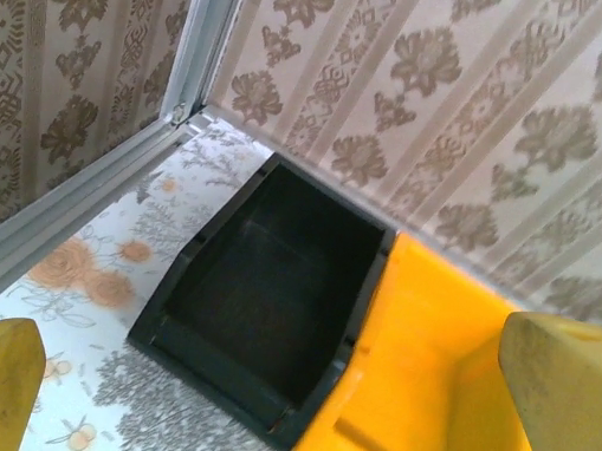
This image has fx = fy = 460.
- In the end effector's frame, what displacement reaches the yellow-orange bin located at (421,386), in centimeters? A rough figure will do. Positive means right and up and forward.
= [+13, -25, +19]
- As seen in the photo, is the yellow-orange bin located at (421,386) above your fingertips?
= no
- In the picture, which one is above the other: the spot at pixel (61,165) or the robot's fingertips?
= the spot at pixel (61,165)
